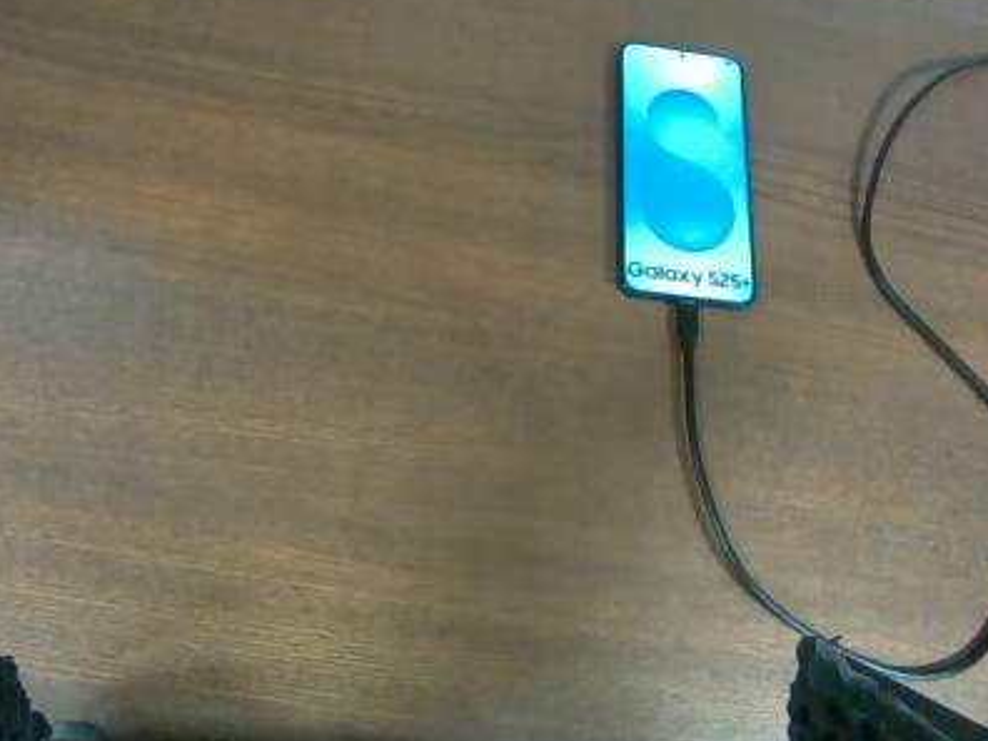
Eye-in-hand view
Query: how far is the phone near (689,263) off the gripper centerline, left or right? (in cm) Digits only. Use signs: + is right.
Result: +14.6
Query: If the hand keeps moving straight where it points, how far until the fingertips are level with the phone near (689,263)? (in cm) Digits only.
Result: 35.3
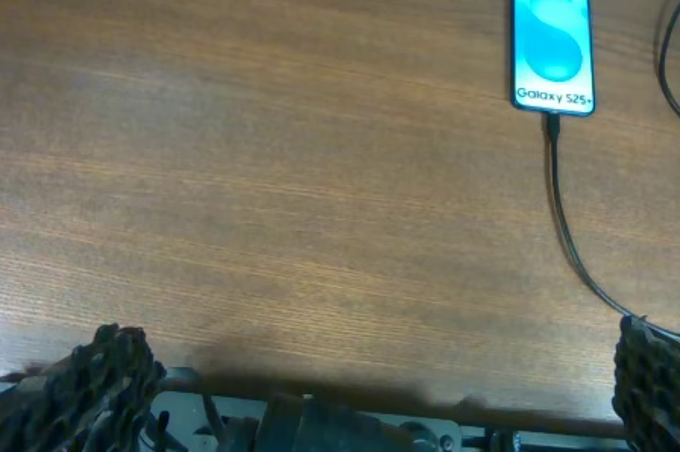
Query: how far is the phone near (554,87) off the gripper centerline, left or right? (in cm) Digits only. Use signs: + is right.
Result: +14.6
Query: If the hand keeps moving straight where it points, how far until the fingertips are level with the phone near (554,87)? (in cm) Digits only.
Result: 35.3
